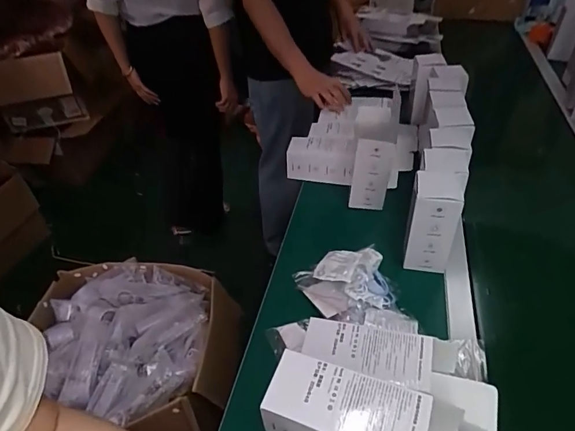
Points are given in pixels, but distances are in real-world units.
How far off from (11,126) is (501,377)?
7.430ft

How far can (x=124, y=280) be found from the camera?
47.33 inches

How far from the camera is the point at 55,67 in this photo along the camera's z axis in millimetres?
1944

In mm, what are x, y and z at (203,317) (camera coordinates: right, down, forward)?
(-221, 268, 1107)

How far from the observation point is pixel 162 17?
135.9 cm

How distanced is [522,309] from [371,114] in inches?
22.59

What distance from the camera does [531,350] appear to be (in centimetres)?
95.5

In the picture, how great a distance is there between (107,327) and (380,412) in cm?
87.8

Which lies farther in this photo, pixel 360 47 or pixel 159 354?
pixel 360 47

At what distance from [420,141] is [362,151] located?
0.887 feet

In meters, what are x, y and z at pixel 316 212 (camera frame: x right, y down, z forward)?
(0.064, -0.007, 0.920)

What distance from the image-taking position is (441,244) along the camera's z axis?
2.272 ft

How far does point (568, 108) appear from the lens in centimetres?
109.4

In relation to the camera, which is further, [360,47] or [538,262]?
[360,47]

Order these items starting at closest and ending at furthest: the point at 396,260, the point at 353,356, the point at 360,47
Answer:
the point at 353,356 → the point at 396,260 → the point at 360,47

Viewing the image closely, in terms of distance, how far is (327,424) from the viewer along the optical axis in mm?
418

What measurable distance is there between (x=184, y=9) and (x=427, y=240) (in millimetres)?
1051

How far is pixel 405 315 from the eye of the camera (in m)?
0.67

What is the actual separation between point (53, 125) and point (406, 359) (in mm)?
2024

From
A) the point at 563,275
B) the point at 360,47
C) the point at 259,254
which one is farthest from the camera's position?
the point at 259,254

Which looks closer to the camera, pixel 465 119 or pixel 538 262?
pixel 465 119

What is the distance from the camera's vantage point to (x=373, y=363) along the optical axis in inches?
20.69

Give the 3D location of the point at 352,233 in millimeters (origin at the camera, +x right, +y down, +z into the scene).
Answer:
(132, 37, 853)
